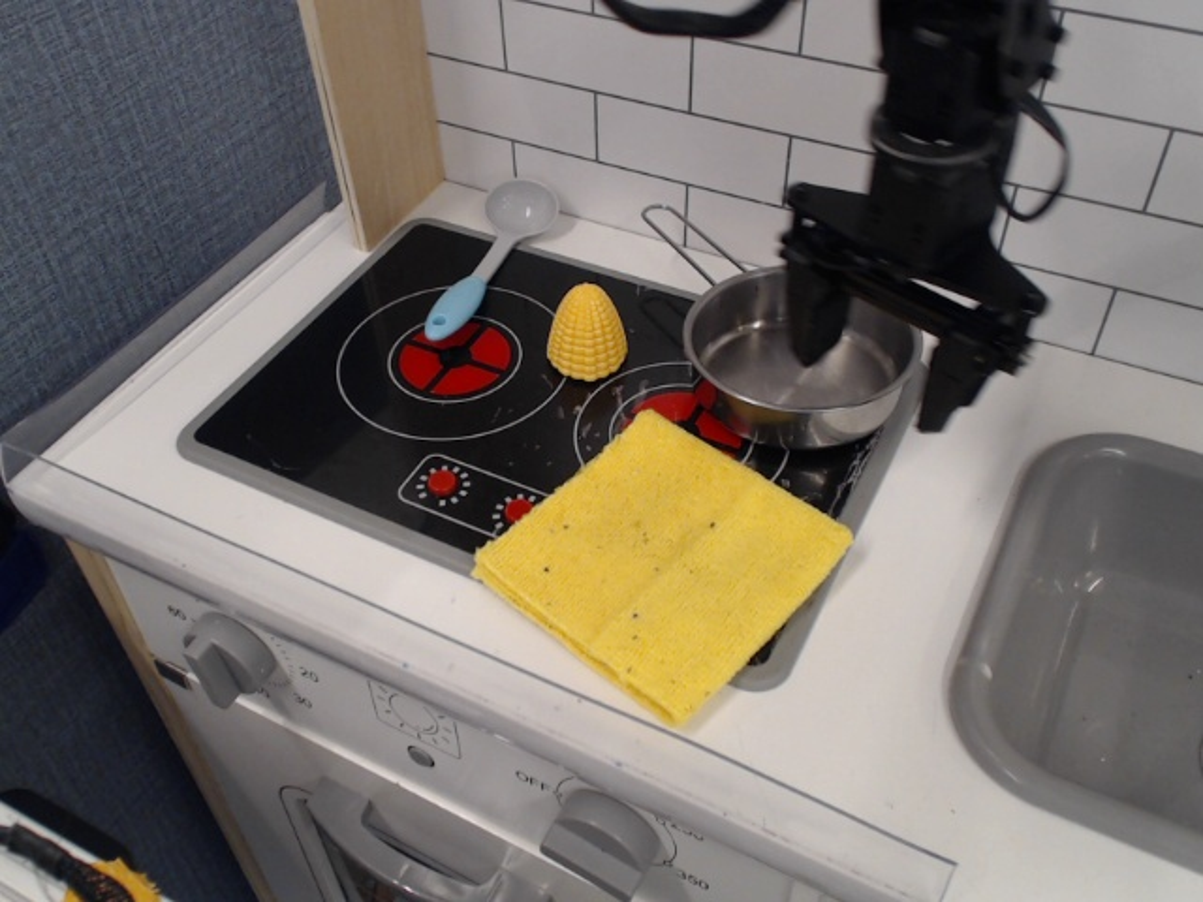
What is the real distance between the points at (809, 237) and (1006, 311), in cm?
8.1
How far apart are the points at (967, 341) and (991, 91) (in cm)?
8.2
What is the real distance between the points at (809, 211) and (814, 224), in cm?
1.2
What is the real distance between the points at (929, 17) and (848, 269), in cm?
9.8
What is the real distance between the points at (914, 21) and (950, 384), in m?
0.12
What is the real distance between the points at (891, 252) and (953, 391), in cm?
5.4
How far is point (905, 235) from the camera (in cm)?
38.2
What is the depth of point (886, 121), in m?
0.36
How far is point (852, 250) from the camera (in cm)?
42.5
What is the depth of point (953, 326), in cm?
39.4
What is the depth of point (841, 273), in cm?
42.2
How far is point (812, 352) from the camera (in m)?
0.45
